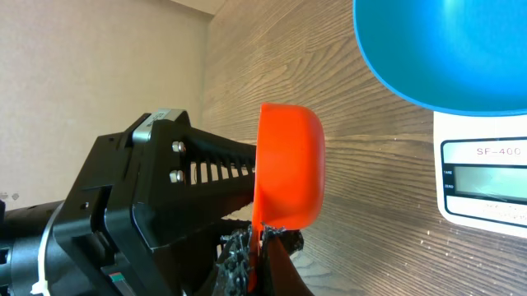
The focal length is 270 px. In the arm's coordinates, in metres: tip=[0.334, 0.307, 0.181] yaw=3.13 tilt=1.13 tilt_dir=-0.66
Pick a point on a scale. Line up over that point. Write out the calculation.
Scale: pixel (482, 178)
Where the gripper would land: (480, 218)
Gap right in the image: about 0.005 m
Gap up in the image: about 0.027 m
Image right, in the arm's axes = (cos(yaw), sin(yaw)) = (cos(3.13), sin(3.13)) = (-1.000, 0.012)
Image up, in the arm's axes = (-sin(yaw), cos(yaw)) = (-0.012, -1.000)
Move = gap right * image right + gap up * image up = 0.005 * (-1.000, 0.012) + 0.027 * (-0.012, -1.000) = (-0.005, -0.027) m
Target = tip + move = (0.334, 0.307) + (-0.005, -0.027) = (0.329, 0.280) m
Length of the move = sqrt((-0.005)^2 + (-0.027)^2) = 0.027 m
Already lined up (within 0.02 m)? 0.027 >= 0.02, so no
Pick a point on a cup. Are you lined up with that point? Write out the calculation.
Cup: pixel (287, 168)
Where the gripper would land: (480, 218)
Gap right in the image: about 0.005 m (measured in the arm's xy plane; from this camera angle, the point appears left of the landing spot)
Gap up in the image: about 0.027 m
Image right, in the arm's axes = (cos(yaw), sin(yaw)) = (cos(3.13), sin(3.13)) = (-1.000, 0.012)
Image up, in the arm's axes = (-sin(yaw), cos(yaw)) = (-0.012, -1.000)
Move = gap right * image right + gap up * image up = 0.005 * (-1.000, 0.012) + 0.027 * (-0.012, -1.000) = (-0.005, -0.027) m
Target = tip + move = (0.334, 0.307) + (-0.005, -0.027) = (0.329, 0.280) m
Length of the move = sqrt((-0.005)^2 + (-0.027)^2) = 0.027 m
Lined up (within 0.02 m)? 0.027 >= 0.02, so no
